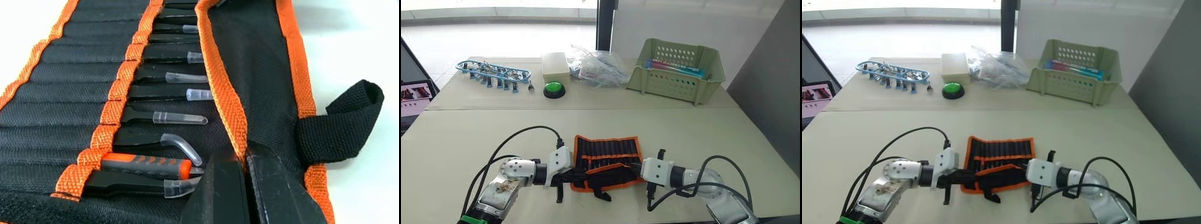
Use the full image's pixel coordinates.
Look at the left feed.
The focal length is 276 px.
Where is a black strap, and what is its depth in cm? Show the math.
Location: (341, 121)
Endpoints: (300, 154), (382, 102)
Span in pixels = sqrt((382 - 300)^2 + (154 - 102)^2) = 97 px
Real span ≈ 4.3 cm
Distance from the camera = focal length * real span / span in pixels = 276 * 4.3 / 97 = 12.2 cm
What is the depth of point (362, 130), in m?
0.117
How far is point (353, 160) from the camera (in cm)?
13.3
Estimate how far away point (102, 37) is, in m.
0.181
